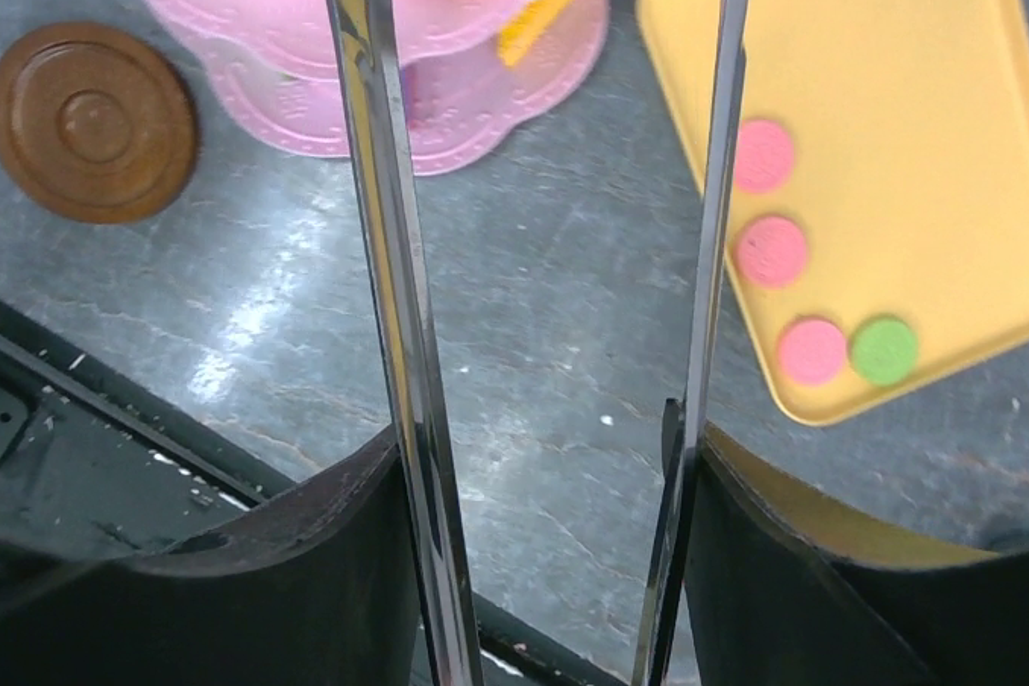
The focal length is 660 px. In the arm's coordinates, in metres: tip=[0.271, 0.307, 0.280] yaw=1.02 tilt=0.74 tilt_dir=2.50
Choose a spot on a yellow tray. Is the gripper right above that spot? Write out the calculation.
Yellow tray: at (891, 64)
Going straight down, the gripper lands at: (524, 308)
Error right in the picture ≈ 0.229 m
Error up in the picture ≈ 0.147 m
Picture right, in the arm's axes = (cos(yaw), sin(yaw)) = (cos(1.02), sin(1.02)) = (0.523, 0.852)
Picture up, in the arm's axes = (-sin(yaw), cos(yaw)) = (-0.852, 0.523)
Move = error right × picture right + error up × picture up = 0.229 × (0.523, 0.852) + 0.147 × (-0.852, 0.523) = (-0.005, 0.272) m
Goal = tip + move = (0.271, 0.307) + (-0.005, 0.272) = (0.266, 0.579) m
Length of the move = √((-0.005)² + 0.272²) = 0.272 m
Lined up (within 0.02 m)? 0.272 ≥ 0.02, so no
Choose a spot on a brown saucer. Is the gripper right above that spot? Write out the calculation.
Brown saucer: at (91, 125)
Going straight down, the gripper lands at: (524, 308)
Error right in the picture ≈ -0.244 m
Error up in the picture ≈ 0.111 m
Picture right, in the arm's axes = (cos(yaw), sin(yaw)) = (cos(1.02), sin(1.02)) = (0.523, 0.852)
Picture up, in the arm's axes = (-sin(yaw), cos(yaw)) = (-0.852, 0.523)
Move = error right × picture right + error up × picture up = -0.244 × (0.523, 0.852) + 0.111 × (-0.852, 0.523) = (-0.222, -0.150) m
Goal = tip + move = (0.271, 0.307) + (-0.222, -0.150) = (0.049, 0.157) m
Length of the move = √((-0.222)² + (-0.150)²) = 0.268 m
Lined up (within 0.02 m)? 0.268 ≥ 0.02, so no
